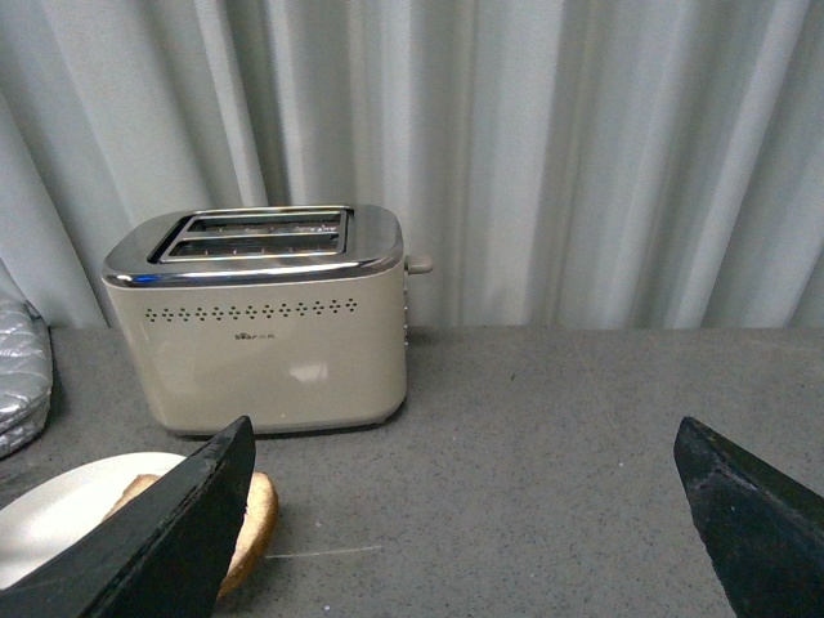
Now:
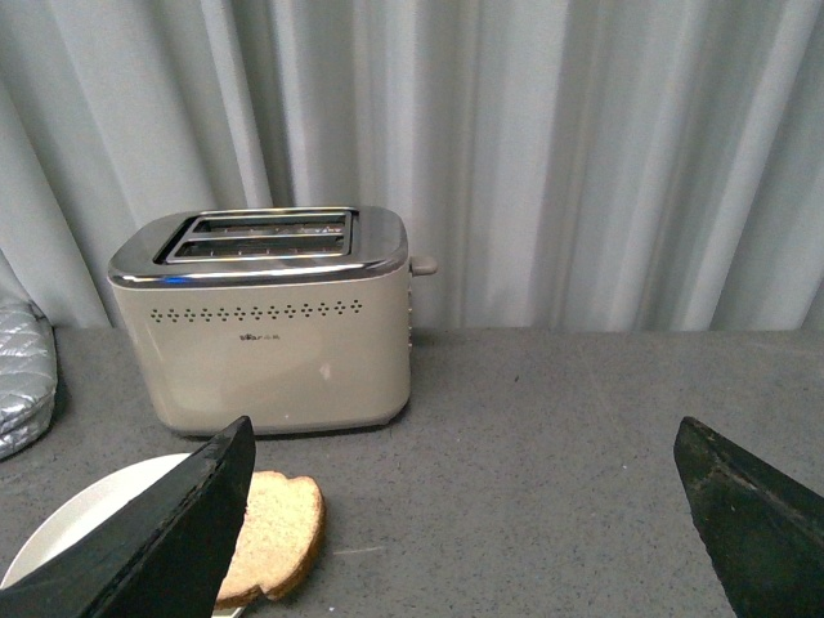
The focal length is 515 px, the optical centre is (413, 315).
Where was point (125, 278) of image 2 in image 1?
[119, 278]
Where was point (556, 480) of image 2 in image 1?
[553, 478]
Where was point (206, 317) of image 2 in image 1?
[201, 316]
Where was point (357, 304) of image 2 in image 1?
[352, 303]
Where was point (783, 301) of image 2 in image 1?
[779, 298]
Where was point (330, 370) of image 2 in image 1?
[325, 368]
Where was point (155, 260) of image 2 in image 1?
[149, 260]
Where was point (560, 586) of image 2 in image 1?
[556, 584]
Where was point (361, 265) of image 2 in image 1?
[356, 264]
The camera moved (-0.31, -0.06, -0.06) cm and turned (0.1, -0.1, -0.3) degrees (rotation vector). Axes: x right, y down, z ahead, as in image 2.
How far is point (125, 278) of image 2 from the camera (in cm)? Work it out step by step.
Match in image 1: (119, 278)
Lens distortion: small
With the camera's turn undone = (119, 278) rotated by (-0.1, 0.1, 0.3) degrees = (120, 277)
Disparity in x = 120 − 125 = -5 px, too small to triangulate
Estimated depth ≈ 39.6 cm
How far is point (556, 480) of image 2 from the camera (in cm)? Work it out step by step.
Match in image 1: (553, 478)
Lens distortion: small
With the camera's turn undone = (553, 478) rotated by (-0.1, 0.1, 0.3) degrees = (553, 480)
Disparity in x = 553 − 556 = -3 px, too small to triangulate
Estimated depth ≈ 44.7 cm
